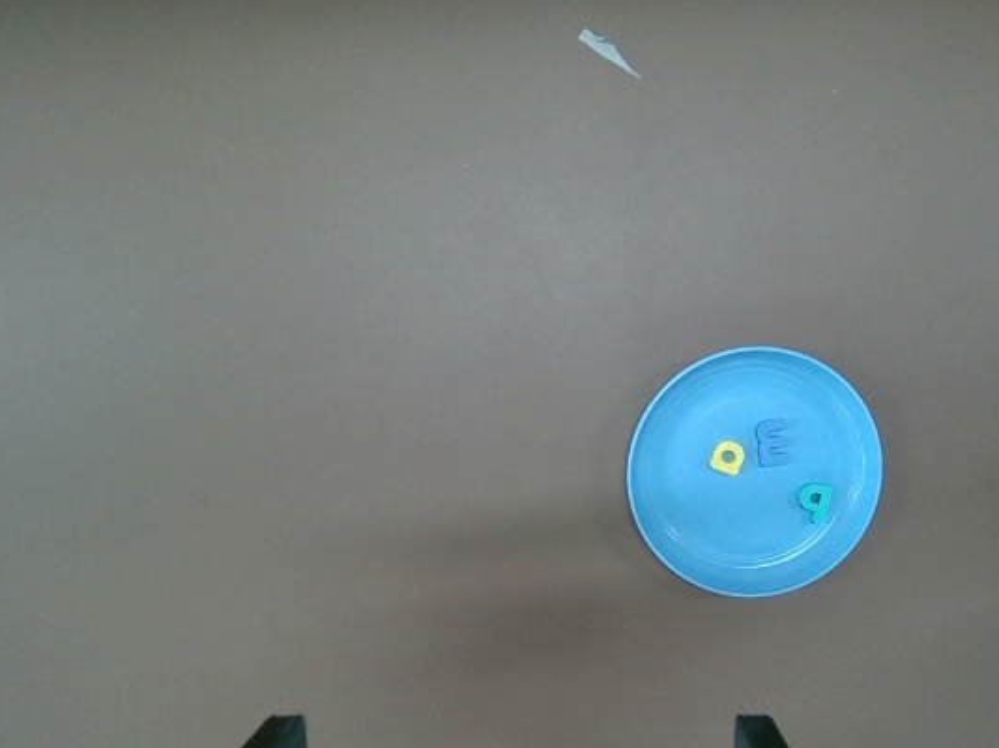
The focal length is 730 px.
Query: Check whether the blue plate @ (756, 457) measures more than 81 mm from side to side.
[A] Yes [B] No
Result: A
Query: Work out how far the blue plate @ (756, 457) is from the camera's viewpoint.
[A] 575 mm [B] 1222 mm [C] 2598 mm
Result: A
